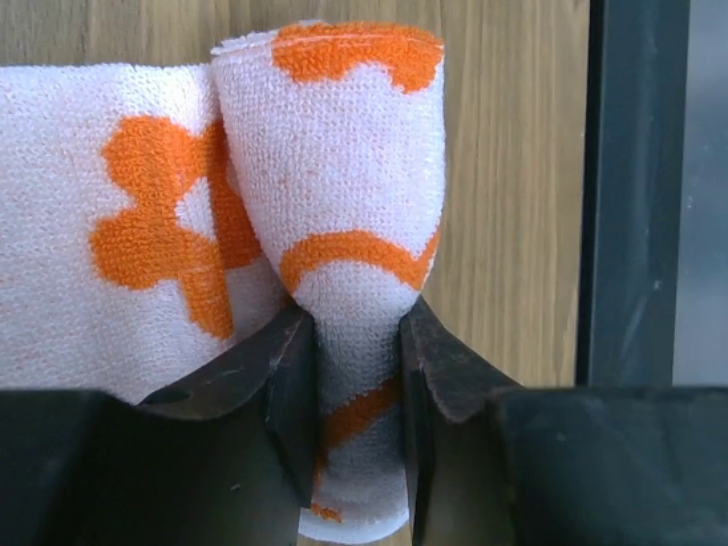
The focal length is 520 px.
- How far do the fingertips need to slide left or right to match up with the towel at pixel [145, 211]?
Options: left 4.4 cm | right 4.4 cm
- left 4.4 cm
- what is distance of the towel to the camera
Options: 18.0 cm | 6.6 cm | 4.0 cm | 10.9 cm
- 10.9 cm
